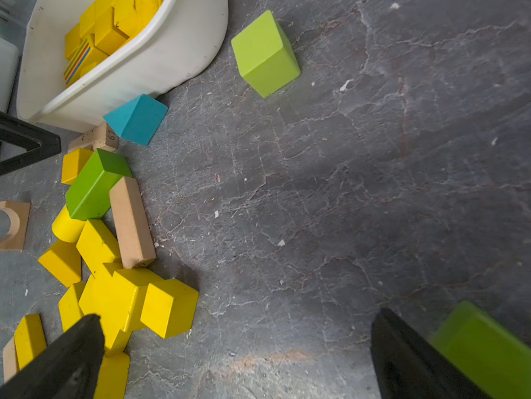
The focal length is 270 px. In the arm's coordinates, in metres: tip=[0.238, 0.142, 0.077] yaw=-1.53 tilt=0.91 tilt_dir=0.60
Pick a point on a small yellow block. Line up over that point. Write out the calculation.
Small yellow block: pixel (171, 298)
Where the gripper would land: (305, 308)
Error right in the picture ≈ -0.080 m
Error up in the picture ≈ 0.001 m
Picture right, in the arm's axes = (cos(yaw), sin(yaw)) = (cos(-1.53), sin(-1.53)) = (0.041, -0.999)
Picture up, in the arm's axes = (-sin(yaw), cos(yaw)) = (0.999, 0.041)
Move = error right × picture right + error up × picture up = -0.080 × (0.041, -0.999) + 0.001 × (0.999, 0.041) = (-0.002, 0.080) m
Goal = tip + move = (0.238, 0.142) + (-0.002, 0.080) = (0.236, 0.222) m
Length of the move = √((-0.002)² + 0.080²) = 0.080 m
Lined up to begin with (within 0.02 m)? 0.080 ≥ 0.02, so no
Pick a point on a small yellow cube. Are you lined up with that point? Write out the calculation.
Small yellow cube: pixel (115, 367)
Where the gripper would land: (305, 308)
Error right in the picture ≈ -0.147 m
Error up in the picture ≈ -0.051 m
Picture right, in the arm's axes = (cos(yaw), sin(yaw)) = (cos(-1.53), sin(-1.53)) = (0.041, -0.999)
Picture up, in the arm's axes = (-sin(yaw), cos(yaw)) = (0.999, 0.041)
Move = error right × picture right + error up × picture up = -0.147 × (0.041, -0.999) + (-0.051) × (0.999, 0.041) = (-0.057, 0.145) m
Goal = tip + move = (0.238, 0.142) + (-0.057, 0.145) = (0.181, 0.287) m
Length of the move = √((-0.057)² + 0.145²) = 0.156 m
Lined up (within 0.02 m)? 0.156 ≥ 0.02, so no
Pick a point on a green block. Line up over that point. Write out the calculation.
Green block: pixel (268, 66)
Where the gripper would land: (305, 308)
Error right in the picture ≈ -0.005 m
Error up in the picture ≈ 0.129 m
Picture right, in the arm's axes = (cos(yaw), sin(yaw)) = (cos(-1.53), sin(-1.53)) = (0.041, -0.999)
Picture up, in the arm's axes = (-sin(yaw), cos(yaw)) = (0.999, 0.041)
Move = error right × picture right + error up × picture up = -0.005 × (0.041, -0.999) + 0.129 × (0.999, 0.041) = (0.129, 0.010) m
Goal = tip + move = (0.238, 0.142) + (0.129, 0.010) = (0.367, 0.152) m
Length of the move = √(0.129² + 0.010²) = 0.129 m
Lined up to begin with (within 0.02 m)? 0.129 ≥ 0.02, so no
